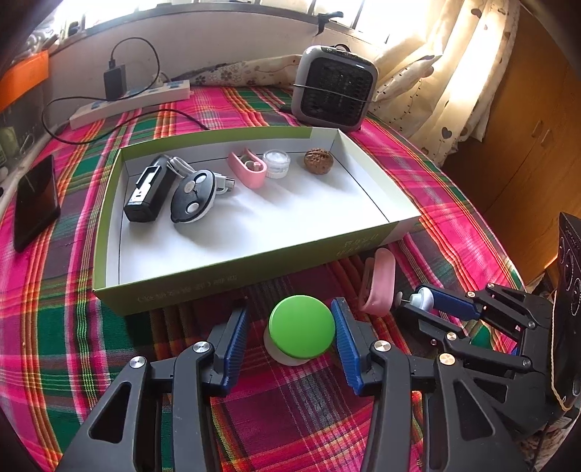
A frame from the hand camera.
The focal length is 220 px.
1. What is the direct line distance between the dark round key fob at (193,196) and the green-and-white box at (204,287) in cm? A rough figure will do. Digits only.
7
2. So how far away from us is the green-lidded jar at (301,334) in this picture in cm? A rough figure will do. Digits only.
10
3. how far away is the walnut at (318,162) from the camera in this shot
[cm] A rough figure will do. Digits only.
21
